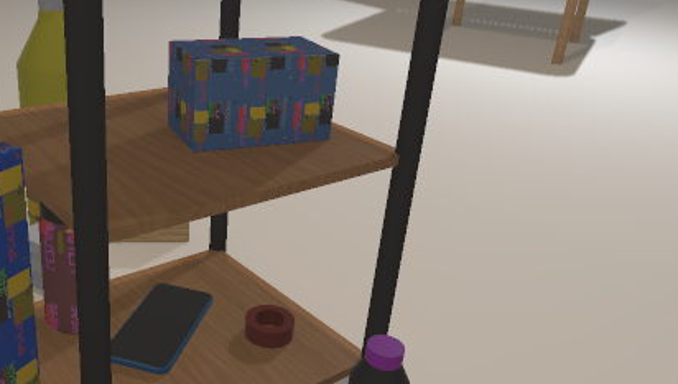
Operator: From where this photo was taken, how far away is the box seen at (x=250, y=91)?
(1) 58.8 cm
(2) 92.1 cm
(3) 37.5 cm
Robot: 1
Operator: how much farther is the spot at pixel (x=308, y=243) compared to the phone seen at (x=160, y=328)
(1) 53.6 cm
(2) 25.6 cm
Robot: 2
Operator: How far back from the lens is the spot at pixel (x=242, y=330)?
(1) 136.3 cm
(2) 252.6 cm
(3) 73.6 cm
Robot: 3
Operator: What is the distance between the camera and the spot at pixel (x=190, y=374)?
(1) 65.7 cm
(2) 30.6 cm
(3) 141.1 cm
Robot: 1
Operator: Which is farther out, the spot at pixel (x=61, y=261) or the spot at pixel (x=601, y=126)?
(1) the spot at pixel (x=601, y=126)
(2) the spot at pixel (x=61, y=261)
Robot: 1
